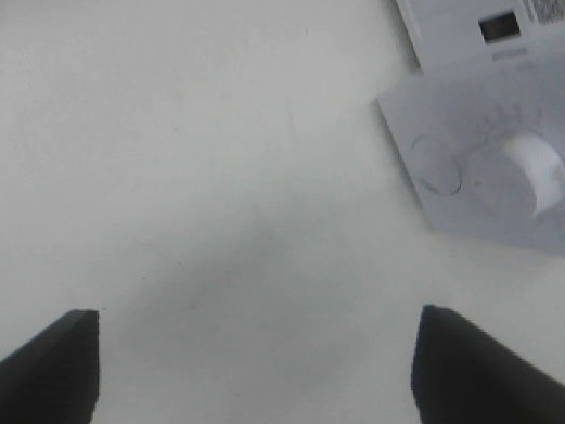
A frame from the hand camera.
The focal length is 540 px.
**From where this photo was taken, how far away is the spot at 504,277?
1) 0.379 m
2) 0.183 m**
1

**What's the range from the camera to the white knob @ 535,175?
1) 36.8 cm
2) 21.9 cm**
2

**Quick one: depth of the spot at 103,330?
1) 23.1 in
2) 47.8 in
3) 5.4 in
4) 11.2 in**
4

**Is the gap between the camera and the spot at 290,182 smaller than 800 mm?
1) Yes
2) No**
1

